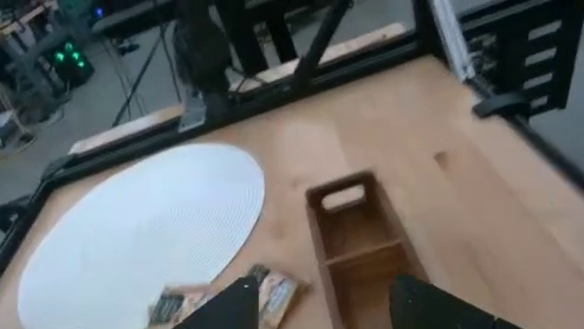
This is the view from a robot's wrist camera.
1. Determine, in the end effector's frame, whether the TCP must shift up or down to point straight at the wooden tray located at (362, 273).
You'd move down.
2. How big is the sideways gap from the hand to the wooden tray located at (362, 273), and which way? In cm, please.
Maybe 5.6 cm right.
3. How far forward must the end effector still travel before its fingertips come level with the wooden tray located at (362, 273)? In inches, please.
Around 8.0 in to go.
